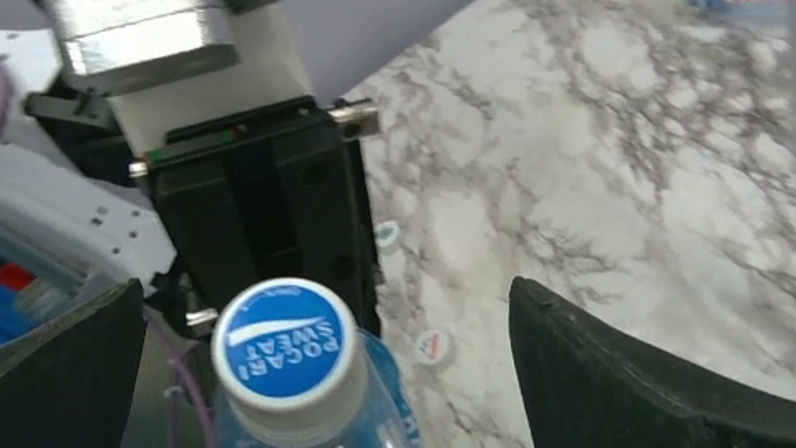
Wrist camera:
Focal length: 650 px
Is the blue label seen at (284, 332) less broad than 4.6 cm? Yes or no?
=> Yes
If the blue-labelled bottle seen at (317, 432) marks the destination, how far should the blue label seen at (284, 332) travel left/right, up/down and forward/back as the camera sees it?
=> Right by 0.7 cm / down by 2.1 cm / forward by 0.3 cm
